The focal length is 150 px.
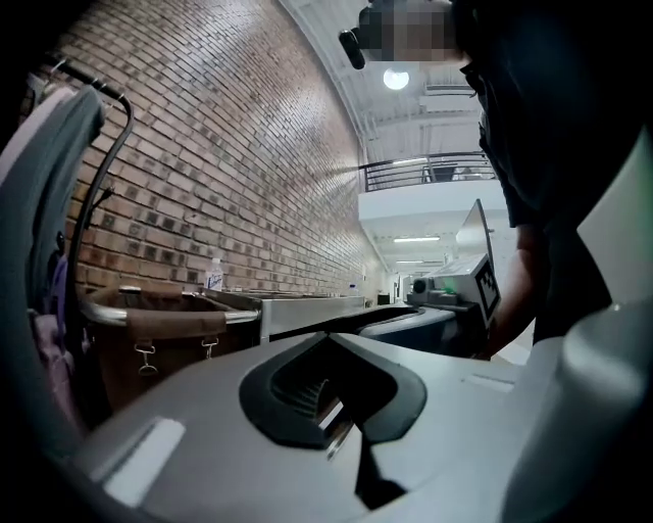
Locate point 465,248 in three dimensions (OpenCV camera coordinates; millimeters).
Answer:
(1496, -121, 1332)

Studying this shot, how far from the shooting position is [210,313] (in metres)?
0.216

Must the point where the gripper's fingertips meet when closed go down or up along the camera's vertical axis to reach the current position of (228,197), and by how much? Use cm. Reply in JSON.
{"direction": "up", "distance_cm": 36.5}

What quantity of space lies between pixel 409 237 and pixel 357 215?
1.837 metres

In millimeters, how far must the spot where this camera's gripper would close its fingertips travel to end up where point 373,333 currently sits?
28

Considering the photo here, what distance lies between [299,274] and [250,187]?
2.333 ft

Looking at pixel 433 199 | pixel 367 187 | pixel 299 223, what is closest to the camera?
pixel 299 223

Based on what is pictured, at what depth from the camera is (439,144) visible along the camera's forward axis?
3378 mm

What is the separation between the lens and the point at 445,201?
2295 millimetres

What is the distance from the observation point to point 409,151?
3.736 metres

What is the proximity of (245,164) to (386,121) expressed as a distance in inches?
193.20

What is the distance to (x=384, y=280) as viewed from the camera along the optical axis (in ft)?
17.681

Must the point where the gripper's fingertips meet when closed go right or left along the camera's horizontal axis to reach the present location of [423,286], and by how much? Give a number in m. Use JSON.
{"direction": "right", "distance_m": 0.117}

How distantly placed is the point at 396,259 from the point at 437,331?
5555mm

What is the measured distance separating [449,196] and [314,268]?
2.788 m

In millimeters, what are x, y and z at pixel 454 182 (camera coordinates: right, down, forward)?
(2418, -1474, 2248)

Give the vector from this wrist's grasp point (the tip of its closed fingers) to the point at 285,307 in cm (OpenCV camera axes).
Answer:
(-10.8, 6.1, 24.1)

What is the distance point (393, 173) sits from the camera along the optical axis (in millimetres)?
3025

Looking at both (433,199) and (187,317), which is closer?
(187,317)

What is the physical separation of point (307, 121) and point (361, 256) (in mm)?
2454

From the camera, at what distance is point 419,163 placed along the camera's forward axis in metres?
2.756

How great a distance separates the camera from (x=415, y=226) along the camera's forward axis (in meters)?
3.074

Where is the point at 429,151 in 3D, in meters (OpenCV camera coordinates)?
(3.079, -3.275, 3.587)

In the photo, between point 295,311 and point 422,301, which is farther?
point 295,311

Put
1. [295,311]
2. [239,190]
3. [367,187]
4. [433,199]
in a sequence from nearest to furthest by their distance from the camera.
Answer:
[295,311] → [239,190] → [433,199] → [367,187]

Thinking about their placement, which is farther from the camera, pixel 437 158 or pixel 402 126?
pixel 402 126

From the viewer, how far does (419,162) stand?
2.782 meters
